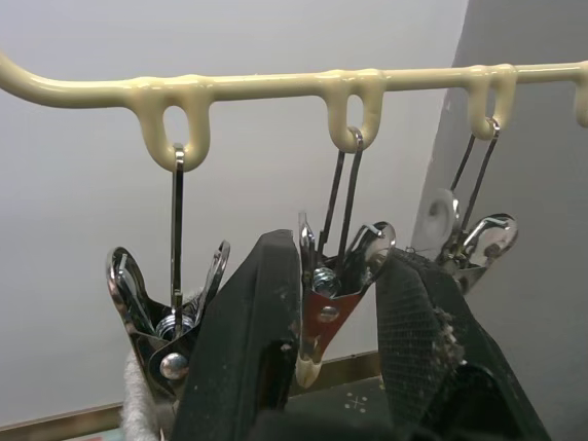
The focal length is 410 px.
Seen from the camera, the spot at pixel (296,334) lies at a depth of 65 millimetres.
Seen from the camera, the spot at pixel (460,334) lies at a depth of 66 millimetres.
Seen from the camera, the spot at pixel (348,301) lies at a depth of 108 millimetres.
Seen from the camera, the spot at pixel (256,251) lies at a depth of 90 millimetres.
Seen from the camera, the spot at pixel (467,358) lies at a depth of 63 millimetres.
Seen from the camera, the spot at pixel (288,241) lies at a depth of 96 millimetres.
